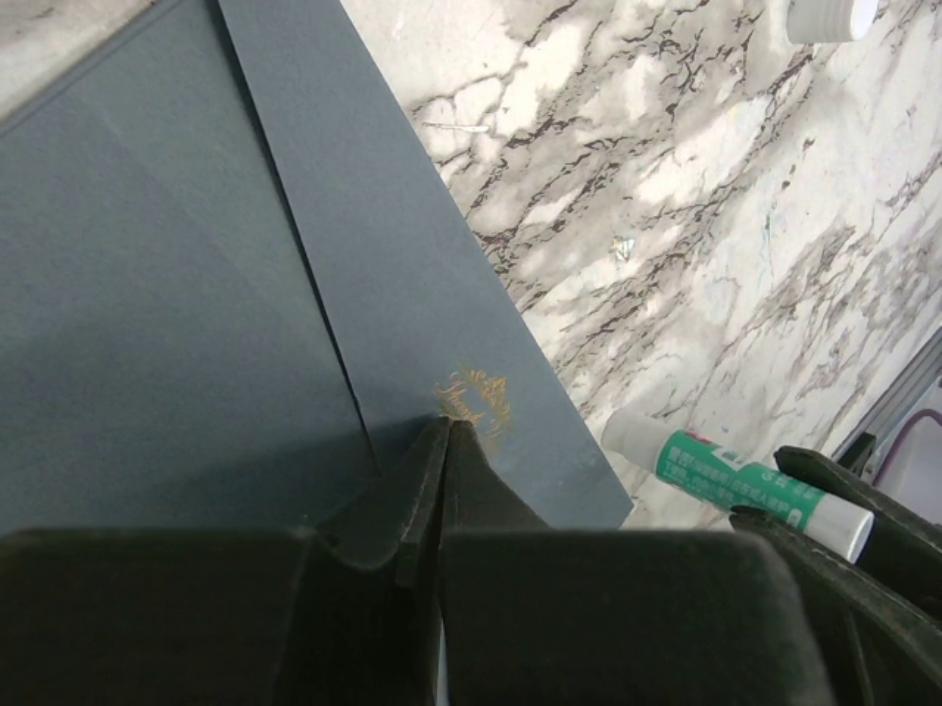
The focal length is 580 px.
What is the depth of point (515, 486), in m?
0.182
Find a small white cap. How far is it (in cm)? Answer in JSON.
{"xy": [819, 28], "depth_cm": 19.3}
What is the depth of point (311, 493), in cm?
13.1
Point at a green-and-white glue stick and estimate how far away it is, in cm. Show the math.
Location: (688, 462)
Edge pixels: (724, 510), (747, 459)
Size in the image = √((747 − 724)² + (510 − 459)²) = 56 px
Physical size ≈ 1.7 cm
Depth = focal length × physical size / size in the image = 580 × 1.7 / 56 = 17.6 cm
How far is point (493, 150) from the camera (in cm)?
13.5
